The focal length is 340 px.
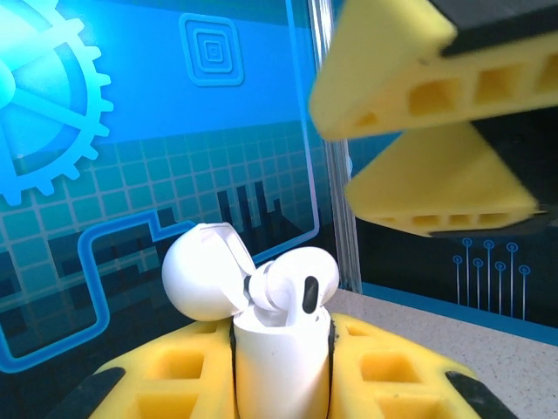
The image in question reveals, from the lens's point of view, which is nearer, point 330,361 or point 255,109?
point 330,361

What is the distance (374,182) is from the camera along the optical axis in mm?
132

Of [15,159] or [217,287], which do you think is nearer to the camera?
[217,287]

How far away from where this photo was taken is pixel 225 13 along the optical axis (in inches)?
23.49

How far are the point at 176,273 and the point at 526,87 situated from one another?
79 millimetres

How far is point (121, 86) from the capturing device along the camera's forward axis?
48.7cm

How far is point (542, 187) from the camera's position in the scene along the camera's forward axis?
10.5cm

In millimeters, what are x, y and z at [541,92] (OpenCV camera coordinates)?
(52, -23, 67)

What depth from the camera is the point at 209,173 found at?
59.1 cm

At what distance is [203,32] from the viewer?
0.570 metres

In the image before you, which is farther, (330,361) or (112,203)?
(112,203)

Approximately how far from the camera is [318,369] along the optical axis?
67 mm

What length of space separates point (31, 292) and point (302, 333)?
19.05 inches

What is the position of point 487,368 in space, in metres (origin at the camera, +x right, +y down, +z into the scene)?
(0.307, 0.234, 0.493)

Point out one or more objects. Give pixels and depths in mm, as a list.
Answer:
- case (279, 371): 65 mm

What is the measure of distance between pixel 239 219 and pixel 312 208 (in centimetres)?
20.4

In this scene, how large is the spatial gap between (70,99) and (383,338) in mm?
506

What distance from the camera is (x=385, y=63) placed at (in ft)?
0.220
